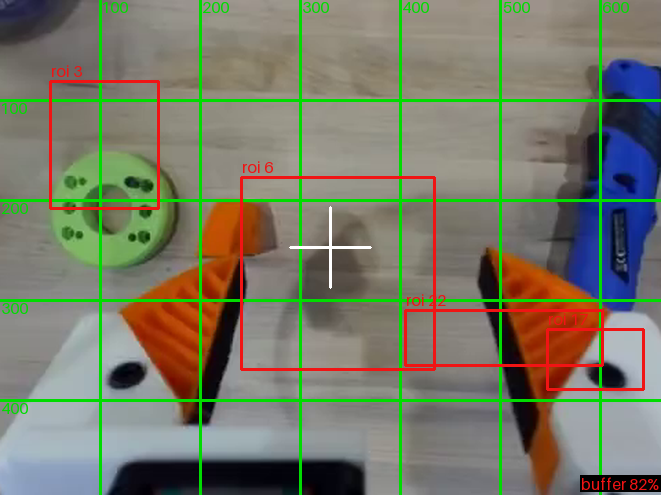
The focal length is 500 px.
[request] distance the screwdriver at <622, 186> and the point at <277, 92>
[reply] 26.1 cm.
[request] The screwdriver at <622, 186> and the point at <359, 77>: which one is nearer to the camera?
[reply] The screwdriver at <622, 186>.
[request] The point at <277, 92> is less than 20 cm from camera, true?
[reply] No.
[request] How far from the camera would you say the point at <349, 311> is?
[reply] 39.1 cm.
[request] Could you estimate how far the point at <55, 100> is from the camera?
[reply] 40.7 cm.
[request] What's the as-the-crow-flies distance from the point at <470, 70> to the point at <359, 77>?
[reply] 8.7 cm.
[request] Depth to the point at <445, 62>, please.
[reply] 38.6 cm.
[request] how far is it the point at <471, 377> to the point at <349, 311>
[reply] 10.7 cm.
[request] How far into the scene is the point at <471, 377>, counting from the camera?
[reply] 38.5 cm.
